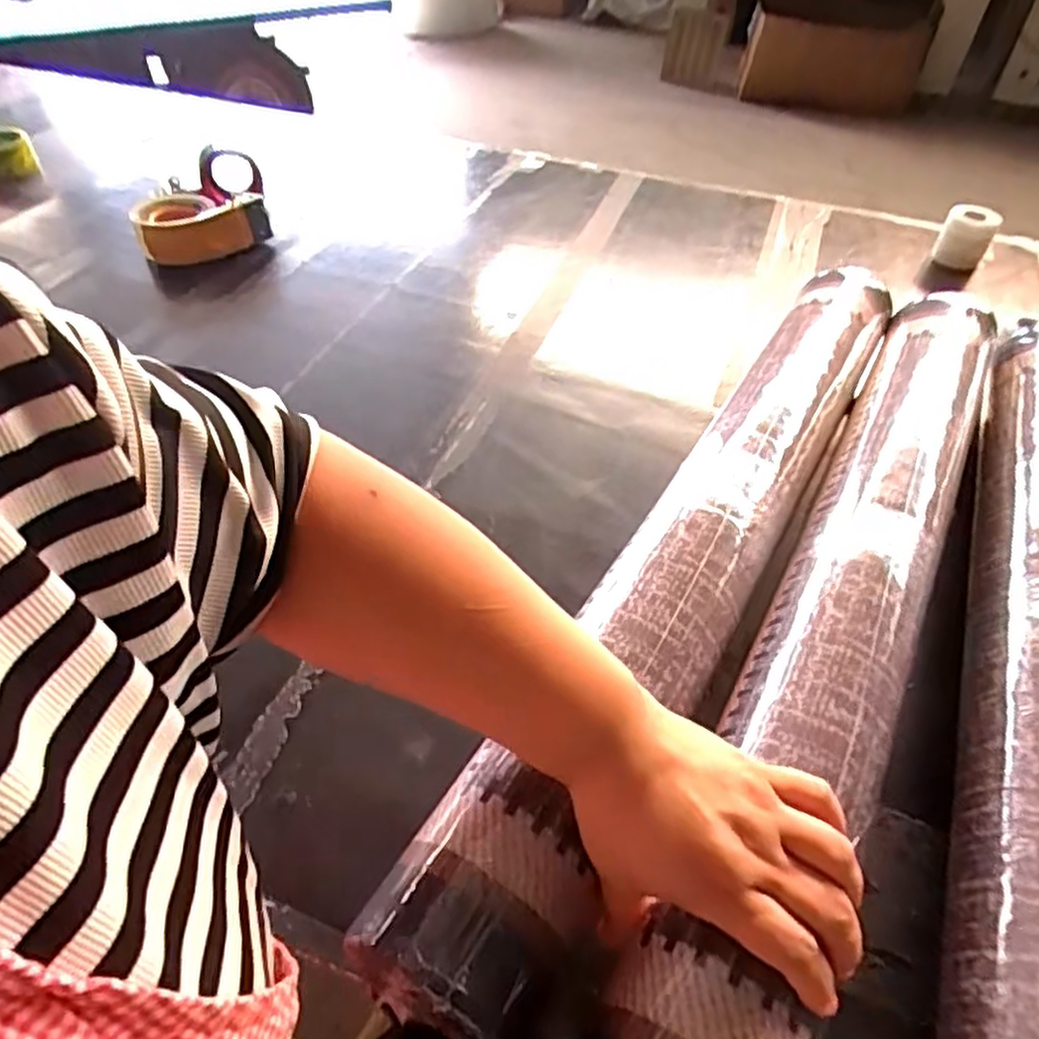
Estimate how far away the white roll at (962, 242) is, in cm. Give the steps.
Edges: (980, 205), (948, 269)
Physical size: about 10.5 cm
Size in the image = sqrt((980 - 948)^2 + (269 - 205)^2) = 72 px
Focal length: about 710 px
Depth = focal length * physical size / size in the image = 710 * 10.5 / 72 = 103.5 cm
